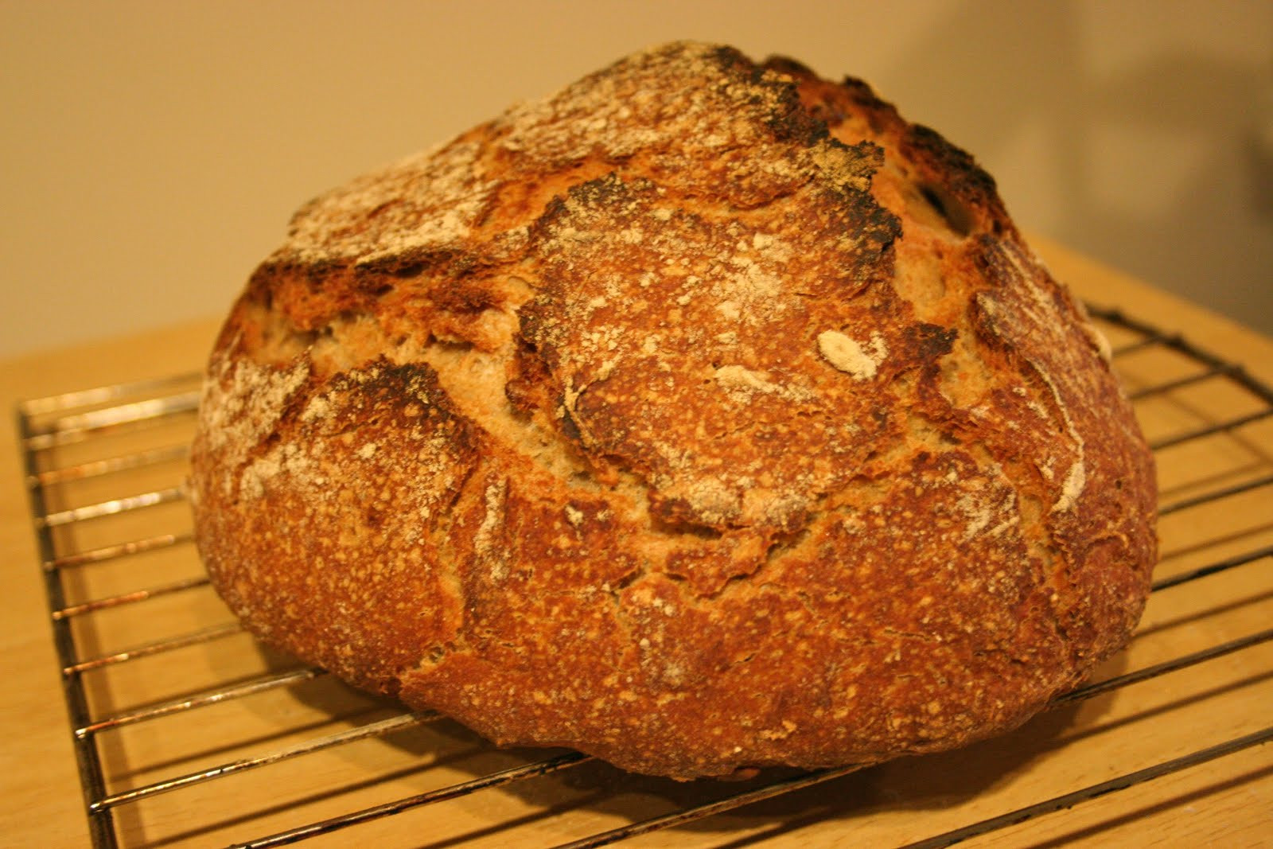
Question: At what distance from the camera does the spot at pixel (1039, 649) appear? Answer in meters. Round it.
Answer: Its depth is about 0.41 m.

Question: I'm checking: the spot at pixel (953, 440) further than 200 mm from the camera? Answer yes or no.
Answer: Yes

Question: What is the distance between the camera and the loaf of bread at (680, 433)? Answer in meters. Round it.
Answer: Depth: 0.41 m.

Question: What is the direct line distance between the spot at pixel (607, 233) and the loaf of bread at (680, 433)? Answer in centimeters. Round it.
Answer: I get 6 cm.

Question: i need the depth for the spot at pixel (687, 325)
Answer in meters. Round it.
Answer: Depth: 0.42 m.

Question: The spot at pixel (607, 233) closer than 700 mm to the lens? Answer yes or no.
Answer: Yes

